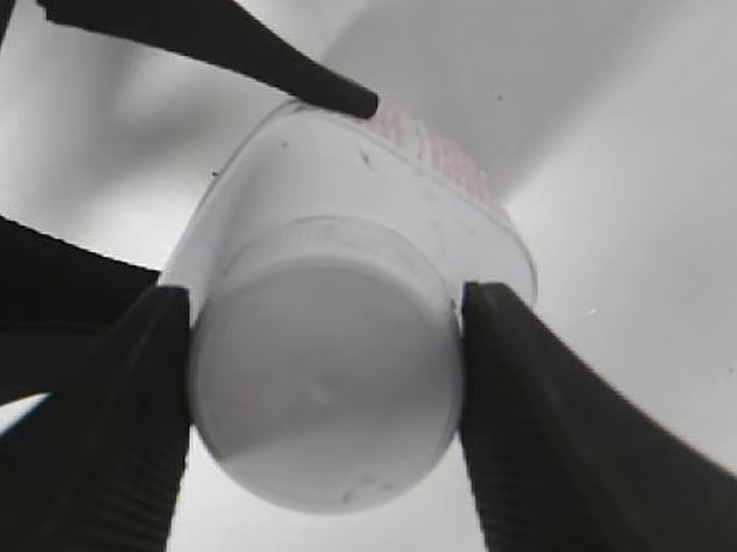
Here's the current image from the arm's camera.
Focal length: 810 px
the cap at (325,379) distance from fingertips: 0.5 in
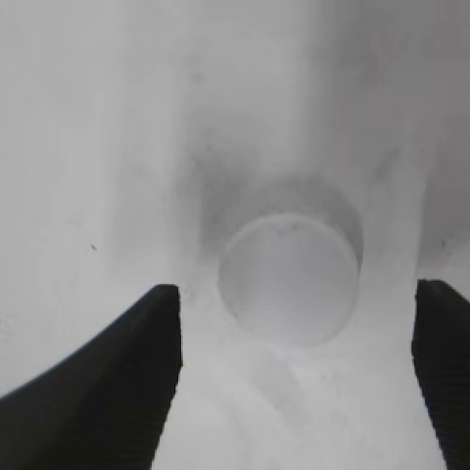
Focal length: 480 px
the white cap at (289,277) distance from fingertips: 0.8 in
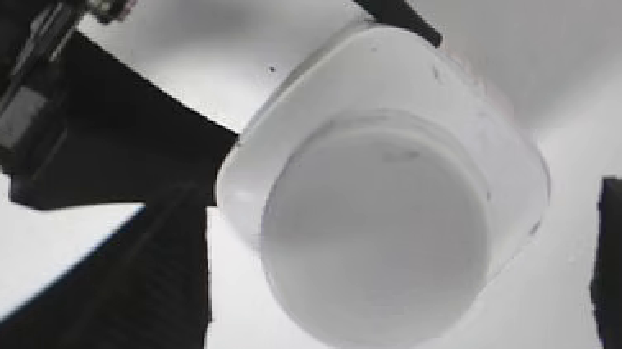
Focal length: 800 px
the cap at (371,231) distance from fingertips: 0.6 in
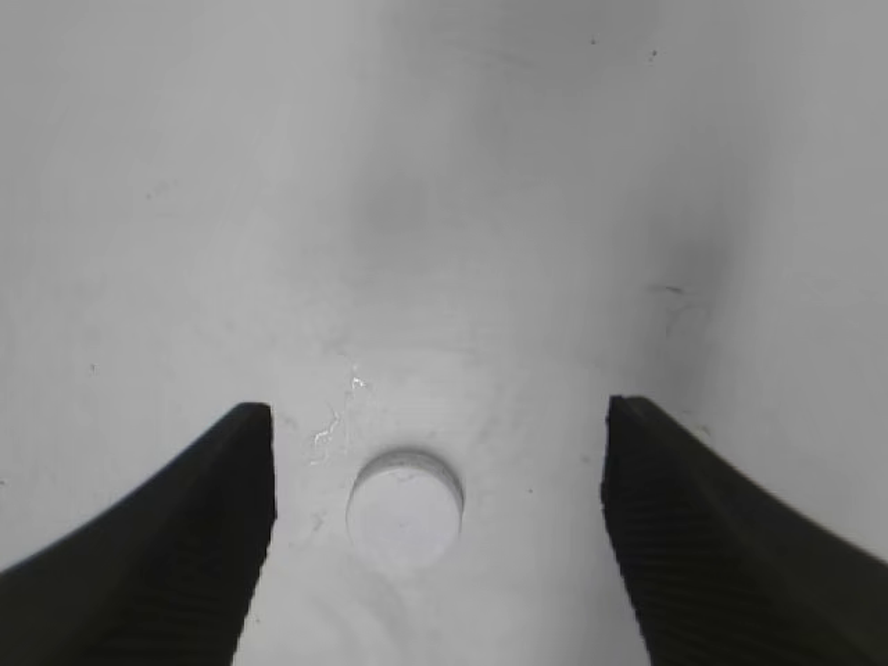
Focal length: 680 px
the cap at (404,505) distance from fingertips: 4.8 in
